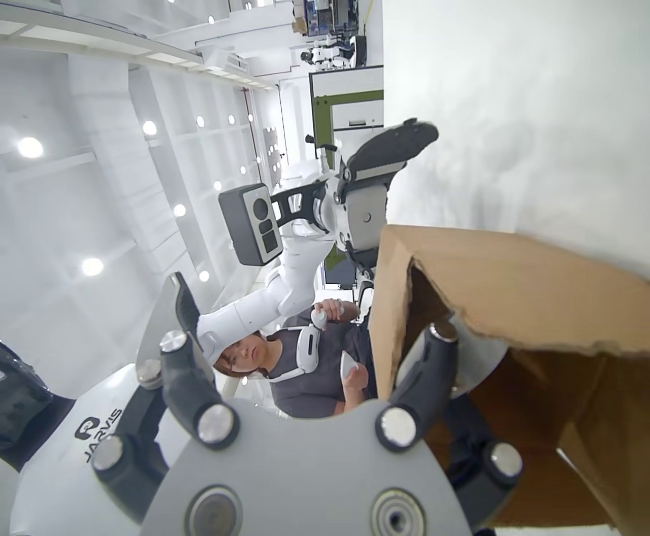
Prompt: Next, the distance between the surface at [408, 73] and the surface at [314, 383]. I need it in cm. Roughly is fine. Spell it out.
Response: Eighty-six centimetres.

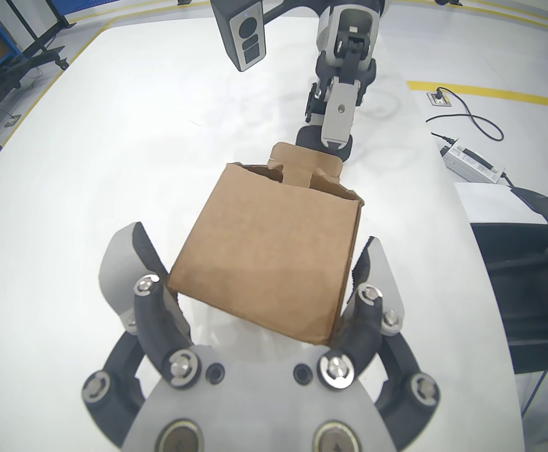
Prompt: Next, the distance between the grey power adapter near [470, 161] and the surface at [238, 138]. I need it in cm. Roughly is fine. Spell it out.
Response: One hundred seventeen centimetres.

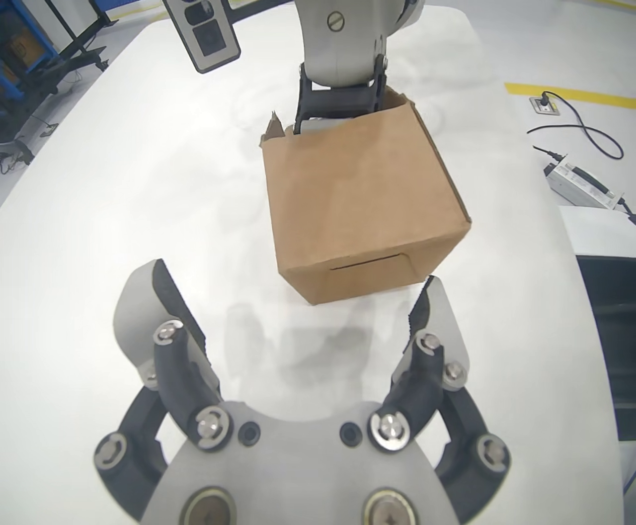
Prompt: Next, the distance between the table near [124, 209] and the surface at [96, 65]. I need it in cm. Roughly is fine. Spell it out.
Response: Two hundred fifty-five centimetres.

